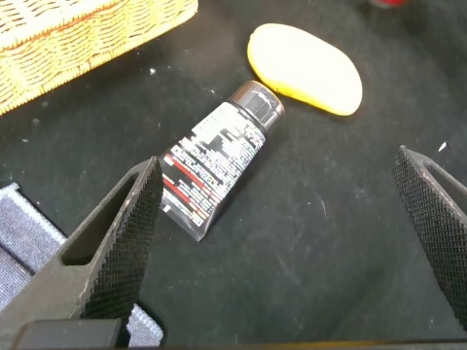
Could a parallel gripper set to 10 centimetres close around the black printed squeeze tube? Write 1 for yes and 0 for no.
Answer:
1
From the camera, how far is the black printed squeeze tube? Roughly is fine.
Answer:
25 centimetres
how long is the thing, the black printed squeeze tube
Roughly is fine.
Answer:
13 centimetres
